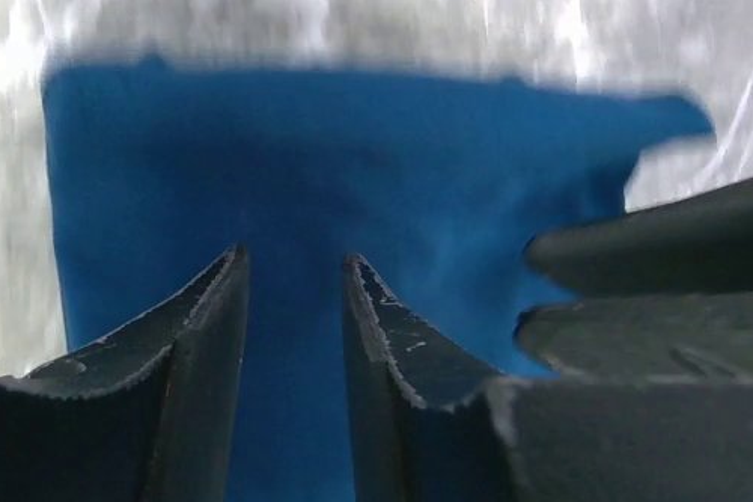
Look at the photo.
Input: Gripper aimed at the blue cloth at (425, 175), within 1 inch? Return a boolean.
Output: false
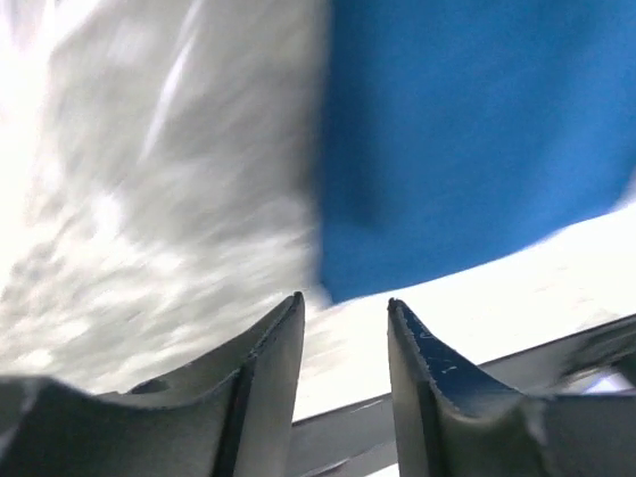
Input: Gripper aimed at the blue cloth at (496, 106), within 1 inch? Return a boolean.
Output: false
